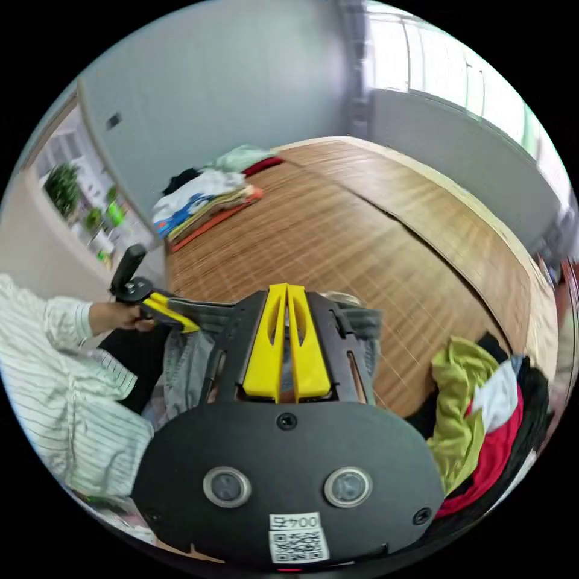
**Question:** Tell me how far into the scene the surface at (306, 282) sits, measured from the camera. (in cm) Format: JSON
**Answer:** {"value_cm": 43.2}

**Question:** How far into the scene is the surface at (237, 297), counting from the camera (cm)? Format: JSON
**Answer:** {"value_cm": 43.4}

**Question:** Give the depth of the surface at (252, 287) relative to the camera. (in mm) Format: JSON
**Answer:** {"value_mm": 443}

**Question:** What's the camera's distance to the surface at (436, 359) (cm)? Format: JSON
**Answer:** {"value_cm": 29.3}

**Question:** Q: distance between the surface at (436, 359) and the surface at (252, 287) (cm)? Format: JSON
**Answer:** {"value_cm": 50.3}

